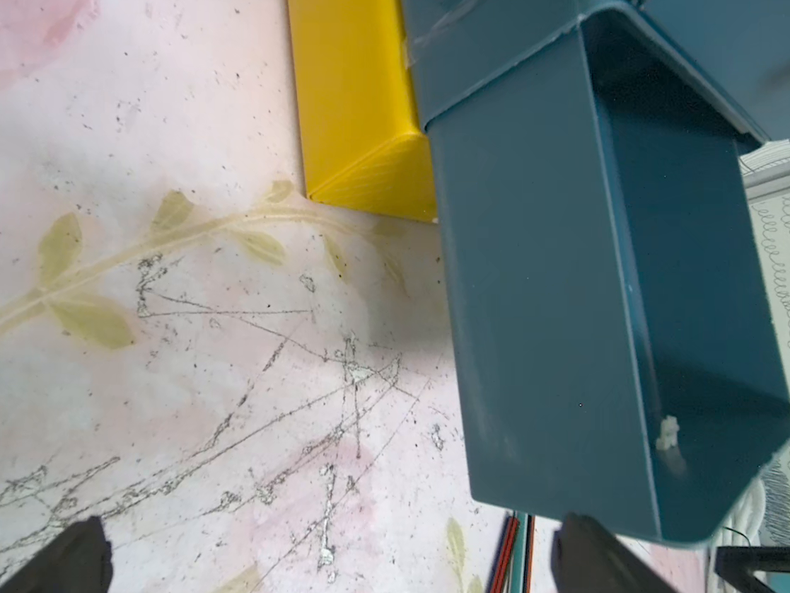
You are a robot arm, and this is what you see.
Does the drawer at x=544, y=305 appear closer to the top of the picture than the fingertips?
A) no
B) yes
B) yes
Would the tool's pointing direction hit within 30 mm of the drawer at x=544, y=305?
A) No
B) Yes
A) No
